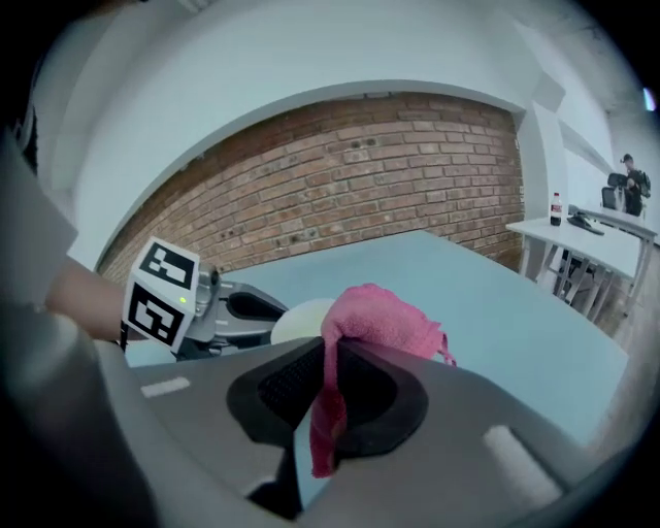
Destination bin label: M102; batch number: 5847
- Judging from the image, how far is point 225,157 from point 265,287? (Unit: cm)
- About 68.3 cm.
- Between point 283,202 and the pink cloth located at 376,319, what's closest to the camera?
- The pink cloth located at 376,319.
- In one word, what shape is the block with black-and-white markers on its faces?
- Cube
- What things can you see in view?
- I can see a pink cloth, a pale round object, another gripper with a marker cube, a light blue table, a white table with a bottle on it, a brick wall and a person in the background.
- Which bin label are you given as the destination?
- The destination bin label is M102.
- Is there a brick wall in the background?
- Yes, there is a brick wall behind the table.
